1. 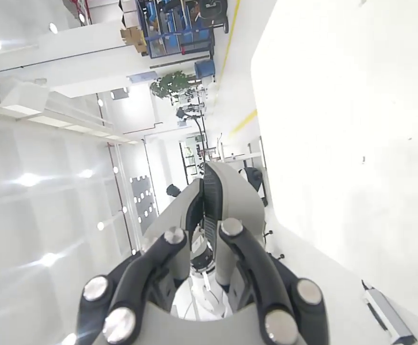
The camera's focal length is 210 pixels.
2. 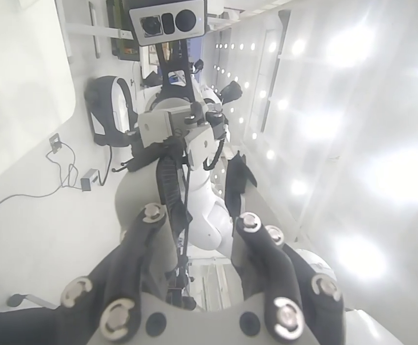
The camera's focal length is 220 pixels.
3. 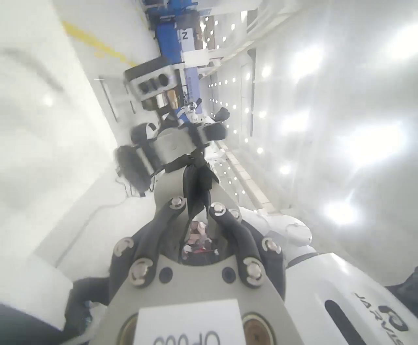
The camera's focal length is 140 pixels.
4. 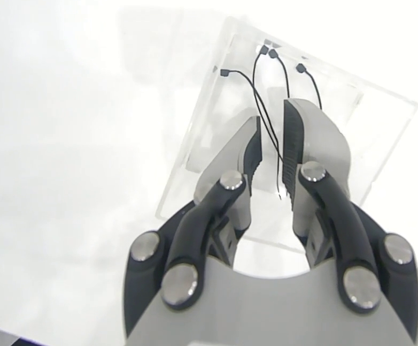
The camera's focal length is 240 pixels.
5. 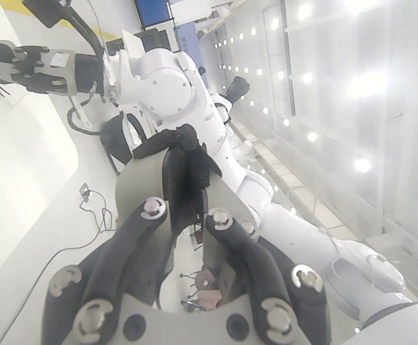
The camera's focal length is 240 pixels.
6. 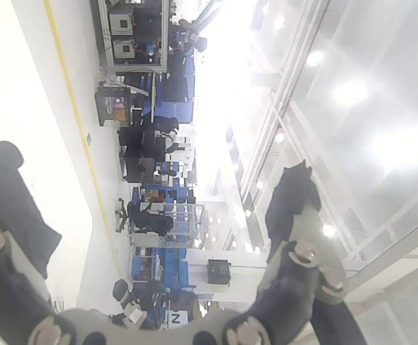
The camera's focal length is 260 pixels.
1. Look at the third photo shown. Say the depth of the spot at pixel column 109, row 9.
2.13 m
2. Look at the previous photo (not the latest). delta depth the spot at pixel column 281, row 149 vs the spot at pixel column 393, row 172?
2.57 m
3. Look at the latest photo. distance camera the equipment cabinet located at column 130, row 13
2.85 m
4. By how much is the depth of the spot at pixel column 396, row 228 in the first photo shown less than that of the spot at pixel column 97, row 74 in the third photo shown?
1.30 m
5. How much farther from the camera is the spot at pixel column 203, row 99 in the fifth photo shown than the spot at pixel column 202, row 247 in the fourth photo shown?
0.33 m
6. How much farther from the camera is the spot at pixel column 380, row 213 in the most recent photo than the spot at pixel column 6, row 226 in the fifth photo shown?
5.85 m
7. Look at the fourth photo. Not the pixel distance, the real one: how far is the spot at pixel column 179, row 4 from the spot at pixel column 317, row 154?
0.10 m
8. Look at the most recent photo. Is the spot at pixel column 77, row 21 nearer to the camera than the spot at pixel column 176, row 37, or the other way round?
the spot at pixel column 77, row 21
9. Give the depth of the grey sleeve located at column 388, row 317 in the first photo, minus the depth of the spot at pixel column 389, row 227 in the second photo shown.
-3.17 m
